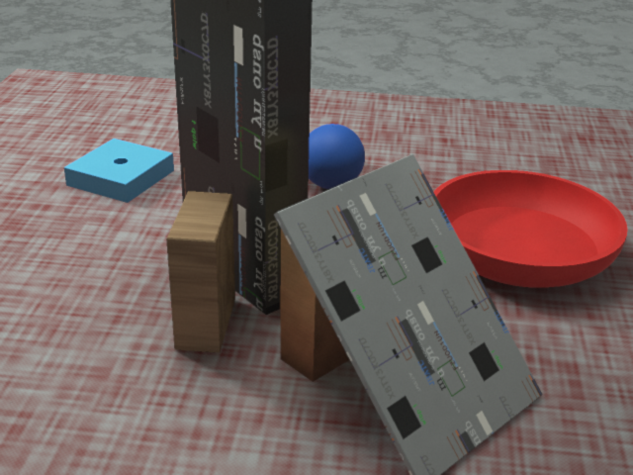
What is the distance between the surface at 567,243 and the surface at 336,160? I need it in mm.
199
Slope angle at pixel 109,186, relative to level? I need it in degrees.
90
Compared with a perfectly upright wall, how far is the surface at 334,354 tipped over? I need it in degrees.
0
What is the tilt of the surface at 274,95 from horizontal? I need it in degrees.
90
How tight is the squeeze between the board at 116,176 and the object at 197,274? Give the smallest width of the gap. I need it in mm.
155
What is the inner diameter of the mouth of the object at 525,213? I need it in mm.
141
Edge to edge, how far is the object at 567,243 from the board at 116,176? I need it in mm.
242
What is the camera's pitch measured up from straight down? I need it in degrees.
59
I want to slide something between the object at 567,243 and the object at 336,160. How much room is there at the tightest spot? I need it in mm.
78
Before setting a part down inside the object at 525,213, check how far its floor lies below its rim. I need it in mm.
26
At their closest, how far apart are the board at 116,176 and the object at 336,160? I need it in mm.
116
